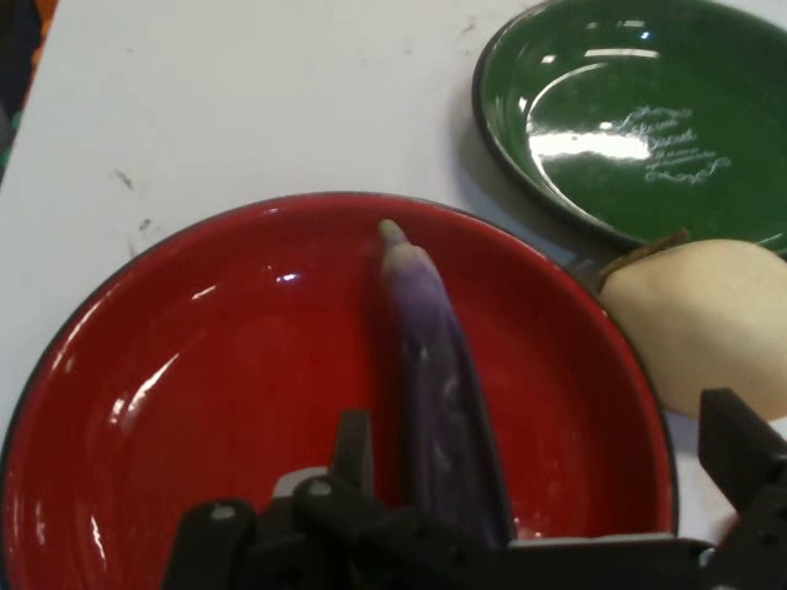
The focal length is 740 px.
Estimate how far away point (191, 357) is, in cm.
32.8
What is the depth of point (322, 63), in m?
0.462
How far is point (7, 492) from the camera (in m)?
0.261
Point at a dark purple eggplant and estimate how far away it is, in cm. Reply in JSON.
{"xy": [437, 395], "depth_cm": 28.9}
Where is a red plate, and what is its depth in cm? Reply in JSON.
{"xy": [208, 368], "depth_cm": 32.6}
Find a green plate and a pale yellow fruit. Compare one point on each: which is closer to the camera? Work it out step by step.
Green plate: at (638, 116), depth ≈ 44.5 cm
Pale yellow fruit: at (706, 323), depth ≈ 29.0 cm
Comparison: 29.0 < 44.5
Closer to the camera: pale yellow fruit
